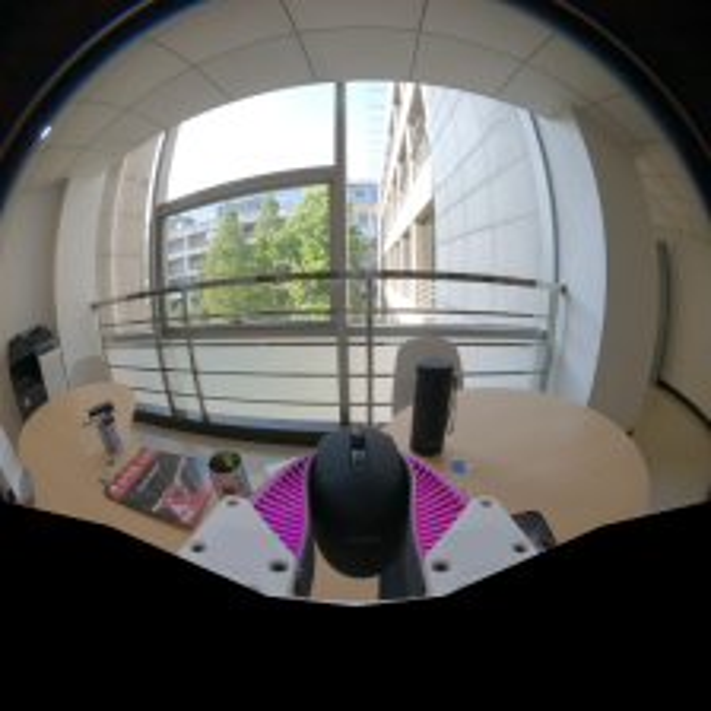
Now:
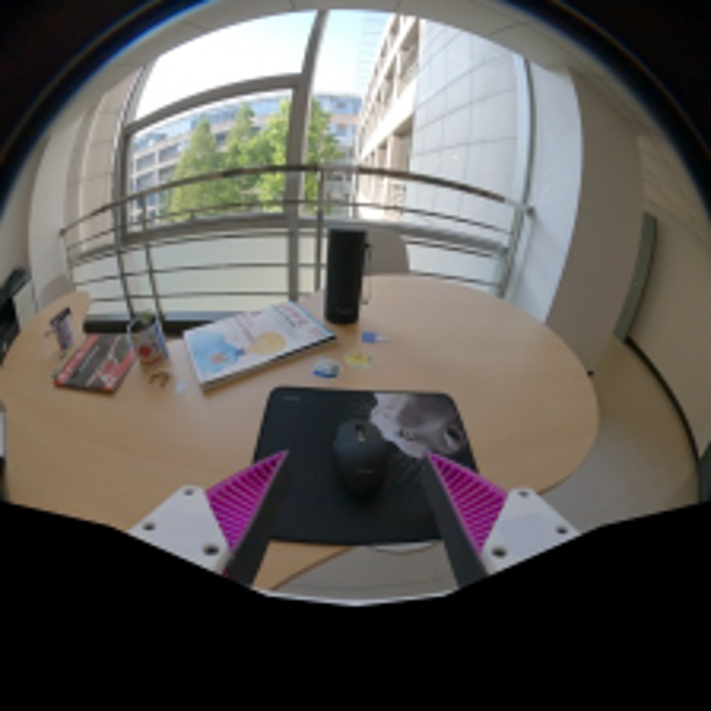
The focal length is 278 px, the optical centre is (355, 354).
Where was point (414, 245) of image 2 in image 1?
[462, 347]
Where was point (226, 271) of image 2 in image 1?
[276, 379]
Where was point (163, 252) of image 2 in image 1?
[208, 353]
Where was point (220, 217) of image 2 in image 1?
[267, 323]
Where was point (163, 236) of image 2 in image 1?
[207, 336]
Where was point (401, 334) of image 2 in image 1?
[485, 459]
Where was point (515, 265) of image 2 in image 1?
[555, 348]
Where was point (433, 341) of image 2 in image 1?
[514, 460]
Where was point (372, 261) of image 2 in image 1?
hidden
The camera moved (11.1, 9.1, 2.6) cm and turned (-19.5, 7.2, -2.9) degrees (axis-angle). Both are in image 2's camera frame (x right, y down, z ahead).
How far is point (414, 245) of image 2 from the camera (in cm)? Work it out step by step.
In image 1: (462, 347)
Lens distortion: too large to triangulate
Depth by eye ≈ 173.7 cm
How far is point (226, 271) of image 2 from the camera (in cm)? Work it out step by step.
In image 1: (276, 379)
Lens distortion: too large to triangulate
Depth by eye ≈ 170.5 cm
